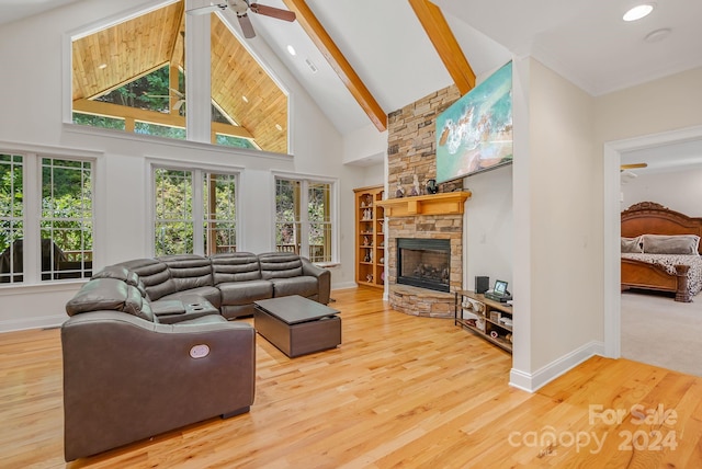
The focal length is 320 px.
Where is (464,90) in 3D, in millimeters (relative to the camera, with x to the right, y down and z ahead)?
(1528, -1941, 4363)

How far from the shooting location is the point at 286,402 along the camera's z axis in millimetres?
2418

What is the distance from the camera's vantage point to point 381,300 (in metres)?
5.91

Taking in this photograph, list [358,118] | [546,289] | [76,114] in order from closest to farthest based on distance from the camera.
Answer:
[546,289] < [76,114] < [358,118]

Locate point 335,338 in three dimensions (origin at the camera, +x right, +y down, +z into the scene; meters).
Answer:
(-0.17, 1.11, 3.46)

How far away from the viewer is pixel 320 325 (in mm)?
3391

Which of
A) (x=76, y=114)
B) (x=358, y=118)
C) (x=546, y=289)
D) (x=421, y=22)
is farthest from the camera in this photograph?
(x=358, y=118)

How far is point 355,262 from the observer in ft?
24.6

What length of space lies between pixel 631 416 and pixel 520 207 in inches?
63.4

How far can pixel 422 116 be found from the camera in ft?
17.0

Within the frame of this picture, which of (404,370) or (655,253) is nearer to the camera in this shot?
(404,370)

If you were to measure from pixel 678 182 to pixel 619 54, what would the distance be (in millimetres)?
7092

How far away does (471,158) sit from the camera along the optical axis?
3814 millimetres

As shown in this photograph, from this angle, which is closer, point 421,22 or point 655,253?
point 421,22

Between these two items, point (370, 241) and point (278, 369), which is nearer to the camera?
point (278, 369)

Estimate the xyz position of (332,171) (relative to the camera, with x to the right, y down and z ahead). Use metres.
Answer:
(-0.39, -1.37, 7.05)

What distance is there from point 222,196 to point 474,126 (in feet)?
14.3

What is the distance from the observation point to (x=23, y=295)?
13.8 ft

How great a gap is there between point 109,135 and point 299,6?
3.43 m

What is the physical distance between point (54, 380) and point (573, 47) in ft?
16.7

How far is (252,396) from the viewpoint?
7.39ft

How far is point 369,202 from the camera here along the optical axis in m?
7.33

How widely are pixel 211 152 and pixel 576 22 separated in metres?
5.22
